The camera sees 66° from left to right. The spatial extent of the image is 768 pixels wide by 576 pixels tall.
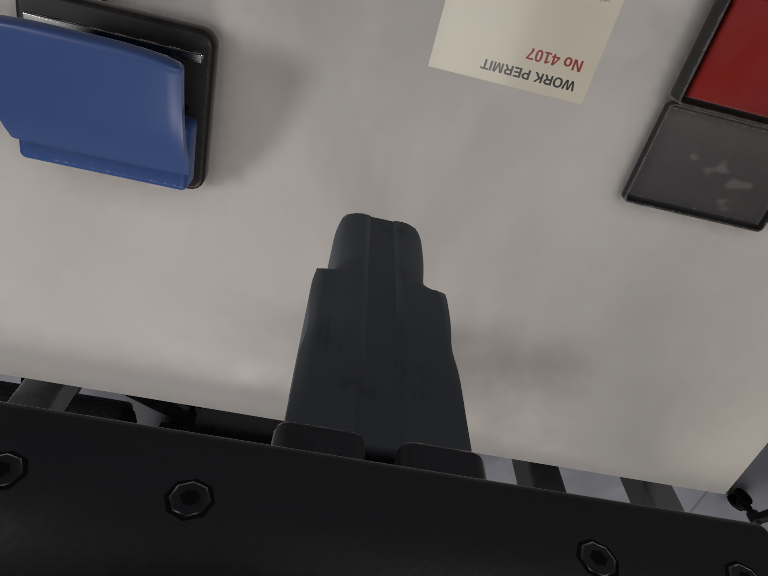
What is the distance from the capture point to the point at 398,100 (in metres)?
0.390

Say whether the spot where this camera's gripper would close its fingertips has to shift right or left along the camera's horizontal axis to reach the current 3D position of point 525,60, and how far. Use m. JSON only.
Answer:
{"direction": "right", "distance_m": 0.093}

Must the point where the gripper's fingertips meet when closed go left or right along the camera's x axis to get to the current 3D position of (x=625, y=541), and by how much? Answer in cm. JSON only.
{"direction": "right", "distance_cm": 3.1}

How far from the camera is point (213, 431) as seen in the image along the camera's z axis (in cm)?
149.5

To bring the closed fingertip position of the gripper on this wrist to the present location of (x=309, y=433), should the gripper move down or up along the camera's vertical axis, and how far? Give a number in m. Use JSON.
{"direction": "down", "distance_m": 0.026}

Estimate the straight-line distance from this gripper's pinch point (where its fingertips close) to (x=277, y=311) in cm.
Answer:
33.8

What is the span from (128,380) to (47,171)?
0.633ft

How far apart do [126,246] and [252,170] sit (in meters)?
0.119

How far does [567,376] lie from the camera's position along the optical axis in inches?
20.38

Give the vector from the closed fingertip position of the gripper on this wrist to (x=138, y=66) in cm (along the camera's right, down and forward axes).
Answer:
(-12.4, -10.9, 15.5)

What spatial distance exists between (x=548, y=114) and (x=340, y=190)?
151 mm

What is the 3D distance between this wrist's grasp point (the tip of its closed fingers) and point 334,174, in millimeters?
276

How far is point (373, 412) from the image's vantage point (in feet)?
0.292

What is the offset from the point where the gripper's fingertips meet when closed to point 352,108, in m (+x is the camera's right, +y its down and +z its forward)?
(-0.017, -0.113, 0.239)

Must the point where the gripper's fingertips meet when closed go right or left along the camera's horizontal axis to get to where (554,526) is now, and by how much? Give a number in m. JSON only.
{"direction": "right", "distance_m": 0.023}

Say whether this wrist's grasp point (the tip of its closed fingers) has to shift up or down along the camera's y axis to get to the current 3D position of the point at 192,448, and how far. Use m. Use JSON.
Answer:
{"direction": "down", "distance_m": 0.023}

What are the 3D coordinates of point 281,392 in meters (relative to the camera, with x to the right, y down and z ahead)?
(-0.091, 0.093, 0.527)

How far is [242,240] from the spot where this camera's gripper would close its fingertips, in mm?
311

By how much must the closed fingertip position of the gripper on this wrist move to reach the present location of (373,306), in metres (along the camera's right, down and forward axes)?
(0.002, 0.009, -0.041)

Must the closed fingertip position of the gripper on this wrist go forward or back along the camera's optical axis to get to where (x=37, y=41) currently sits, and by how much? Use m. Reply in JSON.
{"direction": "forward", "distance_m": 0.148}
